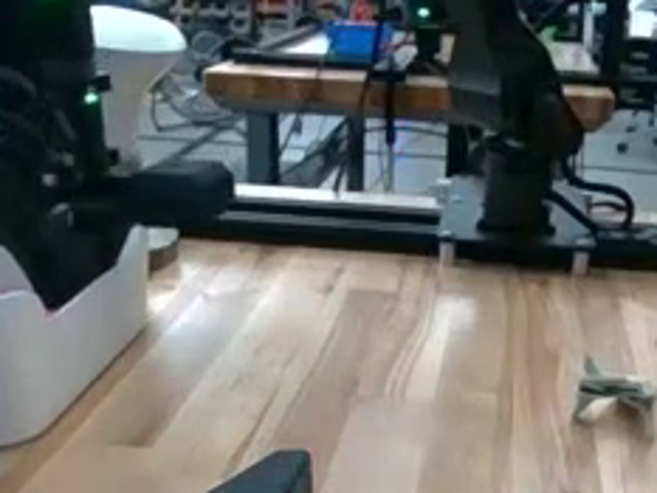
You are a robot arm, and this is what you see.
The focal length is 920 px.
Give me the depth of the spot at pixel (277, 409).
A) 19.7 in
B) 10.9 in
A) 19.7 in
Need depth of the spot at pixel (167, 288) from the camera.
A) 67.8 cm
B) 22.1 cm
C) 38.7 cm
A) 67.8 cm
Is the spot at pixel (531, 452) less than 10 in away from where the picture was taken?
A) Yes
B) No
B) No
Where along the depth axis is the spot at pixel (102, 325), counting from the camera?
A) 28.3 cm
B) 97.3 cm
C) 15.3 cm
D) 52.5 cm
D) 52.5 cm
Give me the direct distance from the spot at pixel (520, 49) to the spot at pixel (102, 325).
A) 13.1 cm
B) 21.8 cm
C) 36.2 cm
C) 36.2 cm
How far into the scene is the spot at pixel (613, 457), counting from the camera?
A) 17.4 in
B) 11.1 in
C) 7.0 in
A) 17.4 in
